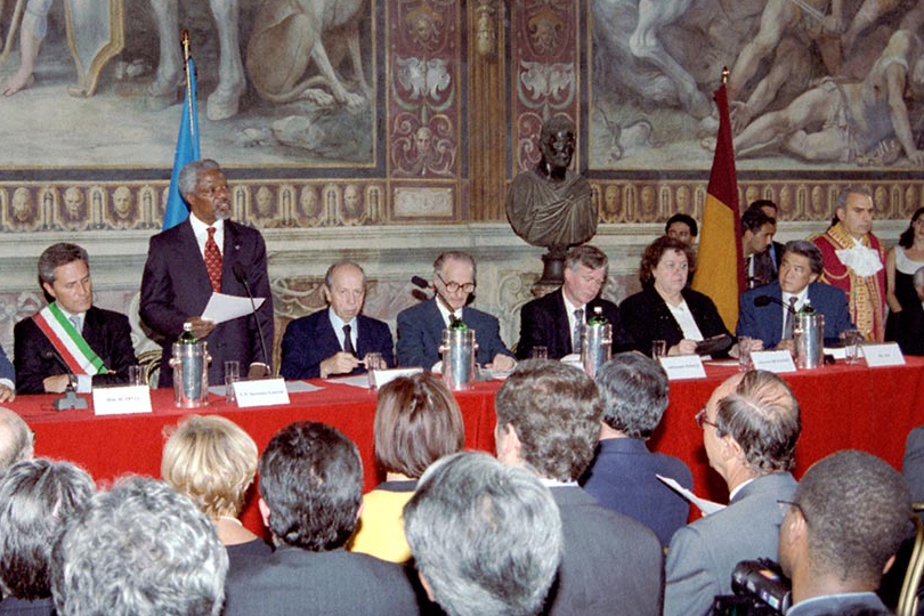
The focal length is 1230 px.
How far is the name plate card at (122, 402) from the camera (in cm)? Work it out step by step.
Edges: (92, 403), (151, 398)
Physical span ≈ 21.2 cm
Span in pixels = sqrt((151 - 92)^2 + (403 - 398)^2) = 59 px
Distance from the camera = focal length * physical span / span in pixels = 1230 * 21.2 / 59 = 442.0 cm
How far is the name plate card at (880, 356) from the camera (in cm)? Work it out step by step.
Edges: (862, 356), (902, 353)
Physical span ≈ 18.2 cm
Span in pixels = sqrt((902 - 862)^2 + (356 - 353)^2) = 40 px
Distance from the camera = focal length * physical span / span in pixels = 1230 * 18.2 / 40 = 559.6 cm
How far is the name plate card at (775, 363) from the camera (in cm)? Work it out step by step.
Edges: (751, 362), (794, 361)
Physical span ≈ 19.1 cm
Span in pixels = sqrt((794 - 751)^2 + (362 - 361)^2) = 43 px
Distance from the camera = focal length * physical span / span in pixels = 1230 * 19.1 / 43 = 546.3 cm
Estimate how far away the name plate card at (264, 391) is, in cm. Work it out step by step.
Edges: (234, 395), (288, 391)
Physical span ≈ 20.1 cm
Span in pixels = sqrt((288 - 234)^2 + (395 - 391)^2) = 54 px
Distance from the camera = focal length * physical span / span in pixels = 1230 * 20.1 / 54 = 457.8 cm
